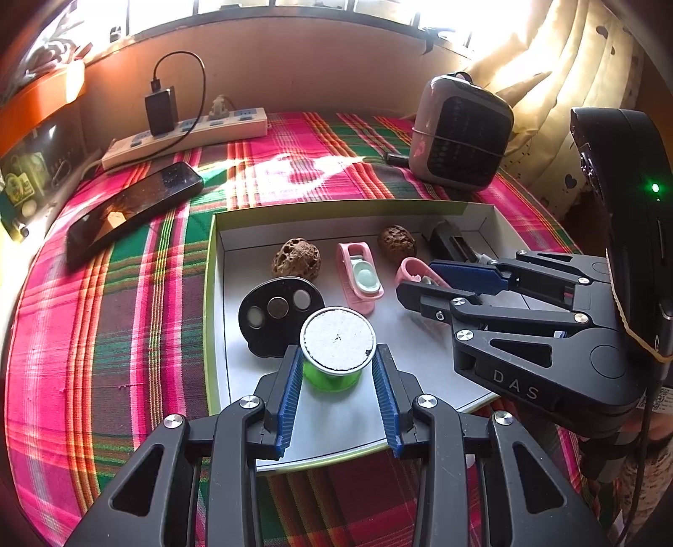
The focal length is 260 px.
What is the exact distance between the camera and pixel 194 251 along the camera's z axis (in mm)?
170

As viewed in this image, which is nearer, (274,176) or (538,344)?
(538,344)

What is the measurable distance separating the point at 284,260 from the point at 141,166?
29.0cm

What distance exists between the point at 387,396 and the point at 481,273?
3.94 inches

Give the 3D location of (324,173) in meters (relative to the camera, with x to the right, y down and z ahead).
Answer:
(-0.013, -0.116, 0.251)

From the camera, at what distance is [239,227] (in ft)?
0.525

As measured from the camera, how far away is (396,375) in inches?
3.65

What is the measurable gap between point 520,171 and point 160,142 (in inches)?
31.89

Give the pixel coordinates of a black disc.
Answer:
(280,314)

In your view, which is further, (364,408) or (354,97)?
(354,97)

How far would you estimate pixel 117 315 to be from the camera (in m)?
0.130

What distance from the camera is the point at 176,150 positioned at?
0.866 ft

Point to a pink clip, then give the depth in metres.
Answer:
(410,269), 0.168 metres

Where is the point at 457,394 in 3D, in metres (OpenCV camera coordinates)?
(0.072, 0.064, 0.133)

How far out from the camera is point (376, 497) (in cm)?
9.7

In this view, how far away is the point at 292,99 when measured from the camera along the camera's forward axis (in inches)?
15.33

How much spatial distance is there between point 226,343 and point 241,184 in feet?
0.531

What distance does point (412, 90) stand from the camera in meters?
0.410

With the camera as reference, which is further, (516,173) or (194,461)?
(516,173)
